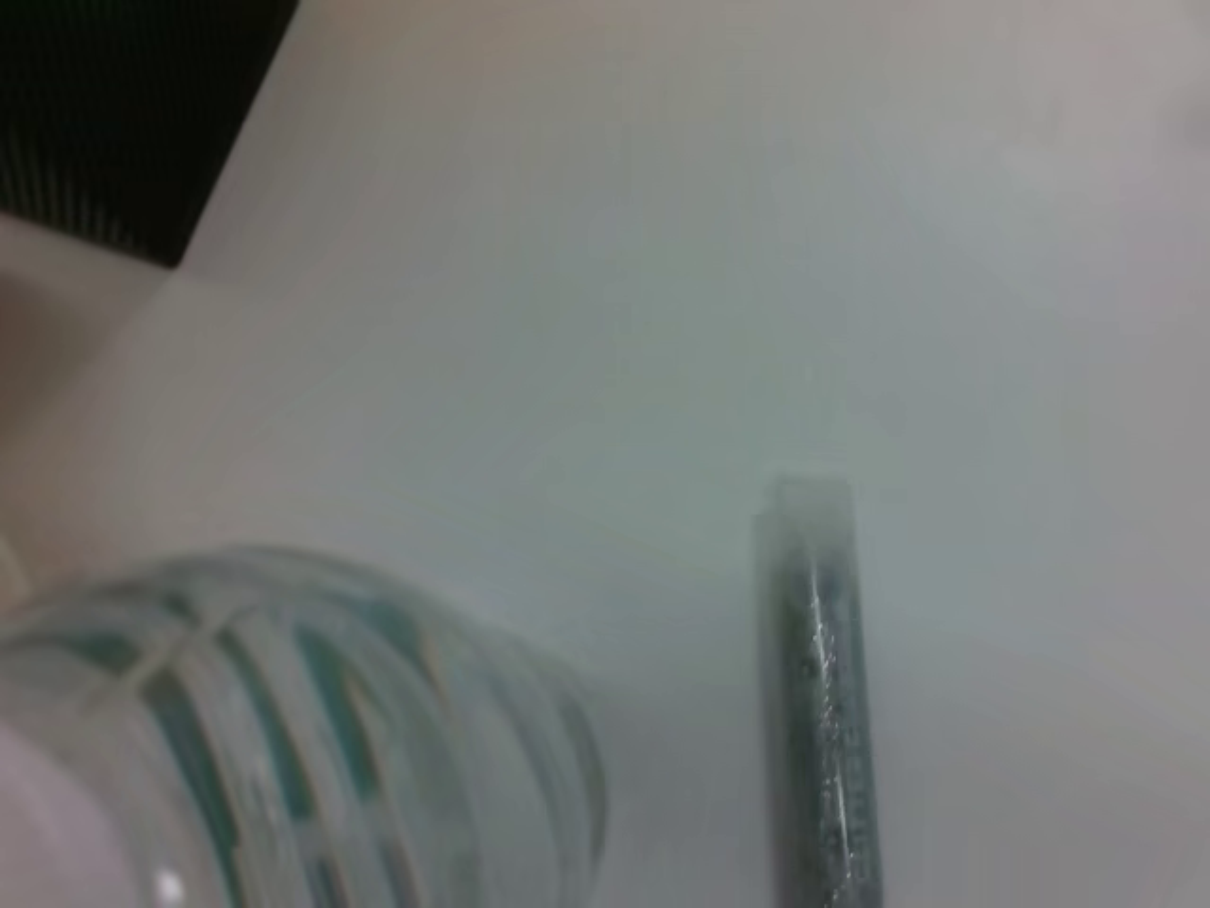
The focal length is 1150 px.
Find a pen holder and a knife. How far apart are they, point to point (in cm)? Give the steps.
Pen holder: pixel (114, 114), depth: about 19.9 cm
Knife: pixel (817, 702), depth: about 20.7 cm
Gap in the image plane: about 16.0 cm
Depth gap = 20.7 - 19.9 = 0.8 cm
Distance = sqrt(gap in the image plane^2 + depth gap^2) = sqrt(16.0^2 + 0.8^2) = 16.0 cm
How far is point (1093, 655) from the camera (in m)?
0.207
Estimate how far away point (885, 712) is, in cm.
20.6
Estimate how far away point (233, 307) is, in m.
0.232
